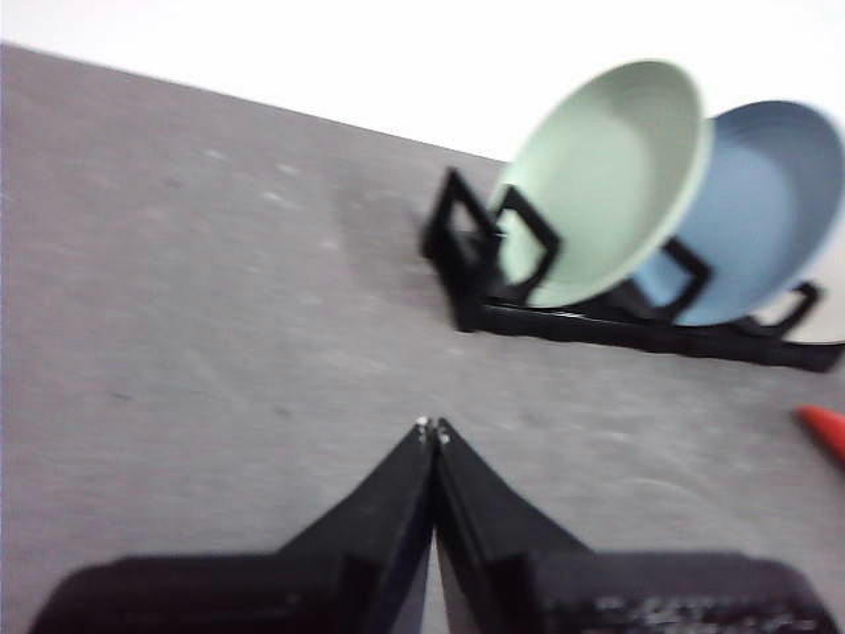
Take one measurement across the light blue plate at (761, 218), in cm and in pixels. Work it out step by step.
Real size ≈ 18.3 cm
Edge pixels: (727, 320), (799, 104)
Size in pixels = √((799 − 727)² + (320 − 104)²) = 228 px
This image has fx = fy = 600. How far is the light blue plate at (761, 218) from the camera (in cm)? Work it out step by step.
Distance from the camera = focal length × real size / size in pixels = 600 × 18.3 / 228 = 48.2 cm
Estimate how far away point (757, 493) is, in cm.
37.9
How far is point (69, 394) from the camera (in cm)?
27.1
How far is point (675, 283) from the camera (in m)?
0.52
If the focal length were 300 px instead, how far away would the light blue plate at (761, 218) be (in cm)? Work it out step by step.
Distance from the camera = focal length × real size / size in pixels = 300 × 18.3 / 228 = 24.1 cm
